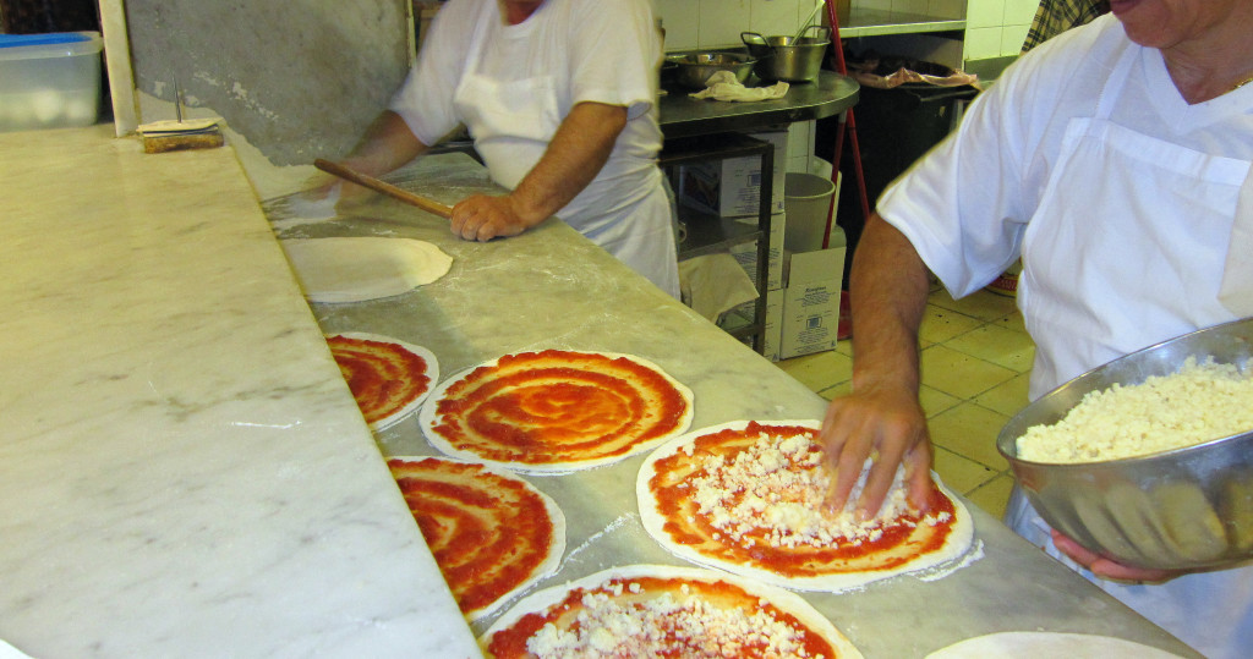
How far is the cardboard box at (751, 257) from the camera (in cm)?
377.0
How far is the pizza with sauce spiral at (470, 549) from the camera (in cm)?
110.2
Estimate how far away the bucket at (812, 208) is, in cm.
407.4
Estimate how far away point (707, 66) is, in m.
3.642
